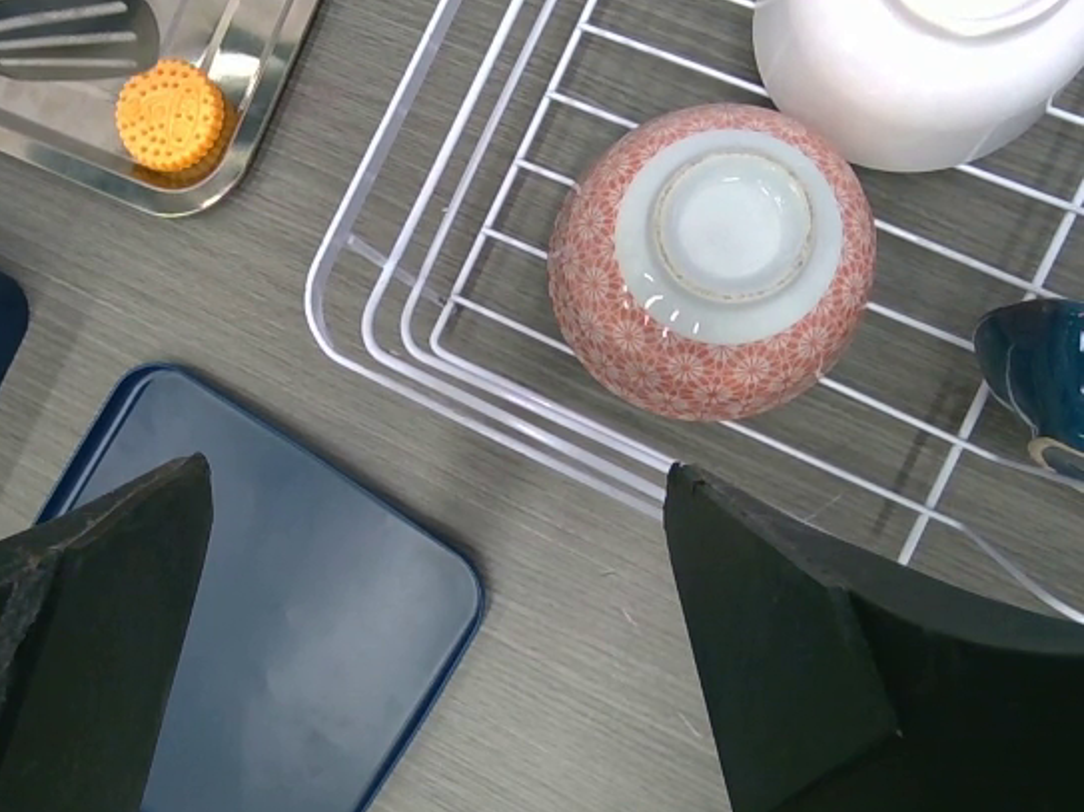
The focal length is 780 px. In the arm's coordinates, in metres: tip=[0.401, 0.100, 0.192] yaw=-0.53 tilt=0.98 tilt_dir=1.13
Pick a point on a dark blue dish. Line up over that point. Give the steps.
Dark blue dish: at (1029, 342)
Spot straight below the gripper: (498, 473)
Error right in the picture: about 0.151 m
Error up in the picture: about 0.036 m
Picture right, in the arm's axes = (cos(yaw), sin(yaw)) = (cos(-0.53), sin(-0.53)) = (0.863, -0.506)
Picture up, in the arm's axes = (-sin(yaw), cos(yaw)) = (0.506, 0.863)
Move = error right * picture right + error up * picture up = 0.151 * (0.863, -0.506) + 0.036 * (0.506, 0.863) = (0.149, -0.045) m
New position = tip + move = (0.401, 0.100) + (0.149, -0.045) = (0.550, 0.055) m
Length of the move = sqrt(0.149^2 + (-0.045)^2) = 0.156 m
Lined up before the move (within 0.02 m)? 0.156 >= 0.02, so no
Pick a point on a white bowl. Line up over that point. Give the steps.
White bowl: at (917, 32)
Spot straight below the gripper: (498, 473)
Error right in the picture: about 0.137 m
Error up in the picture: about 0.137 m
Picture right, in the arm's axes = (cos(yaw), sin(yaw)) = (cos(-0.53), sin(-0.53)) = (0.863, -0.506)
Picture up, in the arm's axes = (-sin(yaw), cos(yaw)) = (0.506, 0.863)
Move = error right * picture right + error up * picture up = 0.137 * (0.863, -0.506) + 0.137 * (0.506, 0.863) = (0.188, 0.049) m
New position = tip + move = (0.401, 0.100) + (0.188, 0.049) = (0.589, 0.149) m
Length of the move = sqrt(0.188^2 + 0.049^2) = 0.194 m
Lined up before the move (within 0.02 m)? 0.194 >= 0.02, so no
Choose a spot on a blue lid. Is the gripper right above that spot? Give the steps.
Blue lid: at (336, 615)
Spot straight below the gripper: (498, 473)
Error right in the picture: about -0.068 m
Error up in the picture: about -0.060 m
Picture right, in the arm's axes = (cos(yaw), sin(yaw)) = (cos(-0.53), sin(-0.53)) = (0.863, -0.506)
Picture up, in the arm's axes = (-sin(yaw), cos(yaw)) = (0.506, 0.863)
Move = error right * picture right + error up * picture up = -0.068 * (0.863, -0.506) + (-0.060) * (0.506, 0.863) = (-0.089, -0.017) m
New position = tip + move = (0.401, 0.100) + (-0.089, -0.017) = (0.312, 0.083) m
Length of the move = sqrt((-0.089)^2 + (-0.017)^2) = 0.091 m
Lined up (within 0.02 m)? 0.091 >= 0.02, so no
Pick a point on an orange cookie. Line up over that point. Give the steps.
Orange cookie: at (168, 106)
Spot straight below the gripper: (498, 473)
Error right in the picture: about -0.141 m
Error up in the picture: about 0.158 m
Picture right, in the arm's axes = (cos(yaw), sin(yaw)) = (cos(-0.53), sin(-0.53)) = (0.863, -0.506)
Picture up, in the arm's axes = (-sin(yaw), cos(yaw)) = (0.506, 0.863)
Move = error right * picture right + error up * picture up = -0.141 * (0.863, -0.506) + 0.158 * (0.506, 0.863) = (-0.042, 0.208) m
New position = tip + move = (0.401, 0.100) + (-0.042, 0.208) = (0.359, 0.308) m
Length of the move = sqrt((-0.042)^2 + 0.208^2) = 0.212 m
Lined up before the move (within 0.02 m)? 0.212 >= 0.02, so no
